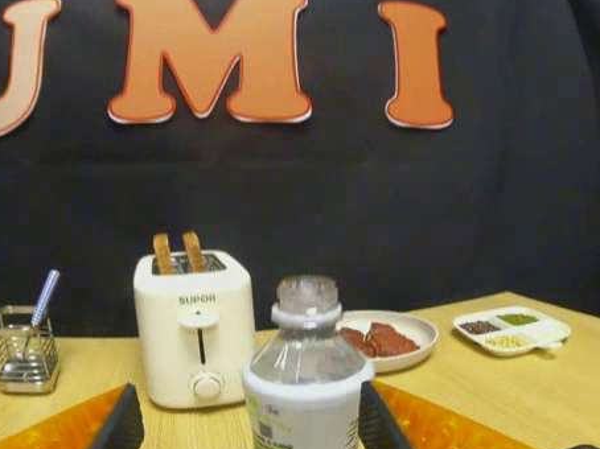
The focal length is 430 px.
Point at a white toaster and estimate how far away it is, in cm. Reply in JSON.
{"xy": [190, 303], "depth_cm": 37.5}
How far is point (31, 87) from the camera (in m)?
0.62
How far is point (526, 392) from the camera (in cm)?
34.6
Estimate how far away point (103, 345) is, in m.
0.56
